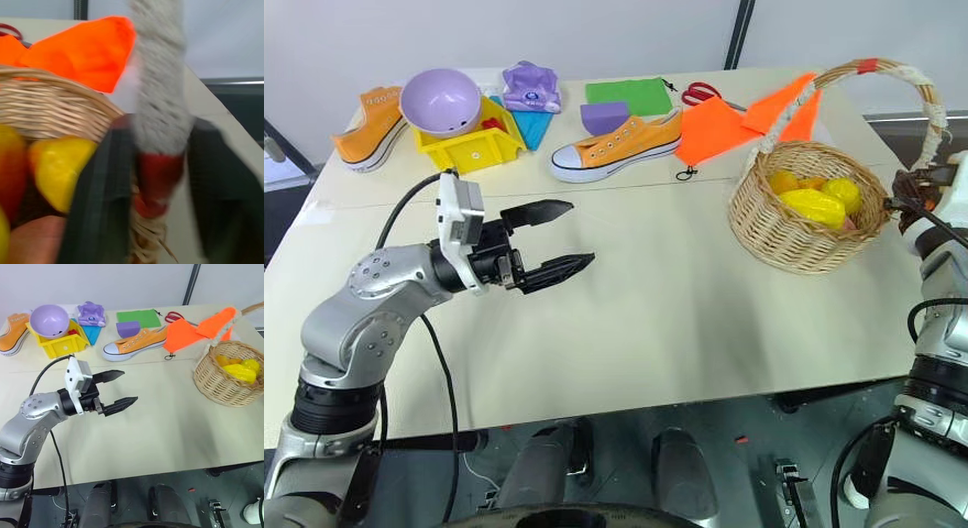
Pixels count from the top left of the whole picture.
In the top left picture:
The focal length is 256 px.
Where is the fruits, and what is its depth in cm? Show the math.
Location: (61, 166)
Edge pixels: (42, 195), (68, 137)
Apparent size = √((68 - 42)² + (195 - 137)²) = 64 px
True size ≈ 4.4 cm
Depth = focal length · true size / apparent size = 256 · 4.4 / 64 = 17.6 cm
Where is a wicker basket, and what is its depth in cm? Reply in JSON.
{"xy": [13, 102], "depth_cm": 21.0}
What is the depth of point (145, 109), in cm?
7.2
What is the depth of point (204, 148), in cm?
6.8
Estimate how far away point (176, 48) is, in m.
0.069
